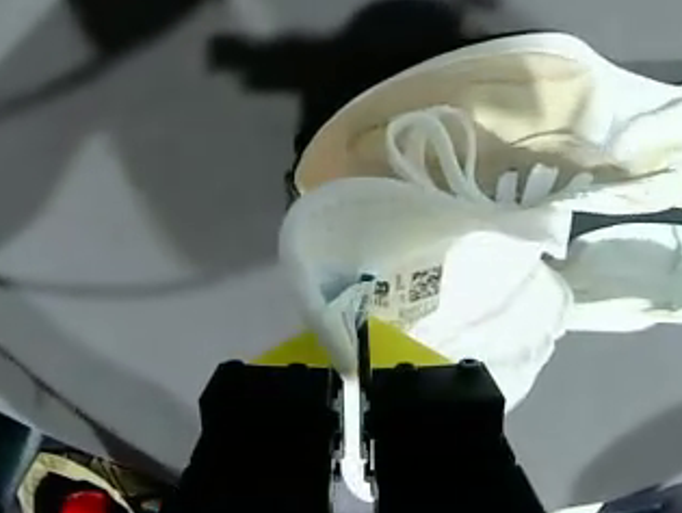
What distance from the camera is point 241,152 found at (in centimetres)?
22.6

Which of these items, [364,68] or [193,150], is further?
[193,150]

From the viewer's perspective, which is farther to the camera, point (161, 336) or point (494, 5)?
point (161, 336)

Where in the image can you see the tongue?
(412, 267)

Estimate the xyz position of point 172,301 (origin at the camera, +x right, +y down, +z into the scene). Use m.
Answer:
(-0.107, 0.032, 0.279)

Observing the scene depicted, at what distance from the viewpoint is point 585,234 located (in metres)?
0.222

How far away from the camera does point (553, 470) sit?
1.079 feet

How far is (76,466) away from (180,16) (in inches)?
70.40

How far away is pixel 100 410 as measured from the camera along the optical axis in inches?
13.89

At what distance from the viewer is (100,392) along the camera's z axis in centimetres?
34.0

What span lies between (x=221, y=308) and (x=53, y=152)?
0.144m

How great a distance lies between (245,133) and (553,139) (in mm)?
150

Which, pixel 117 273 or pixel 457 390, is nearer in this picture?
pixel 457 390

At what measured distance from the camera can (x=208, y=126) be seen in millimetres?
221

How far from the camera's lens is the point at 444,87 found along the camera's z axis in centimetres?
18.7

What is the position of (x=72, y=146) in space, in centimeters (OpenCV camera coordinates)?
(-16.3, -5.7, 23.7)

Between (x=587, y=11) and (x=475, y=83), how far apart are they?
0.070 meters

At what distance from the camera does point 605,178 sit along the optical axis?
0.185m
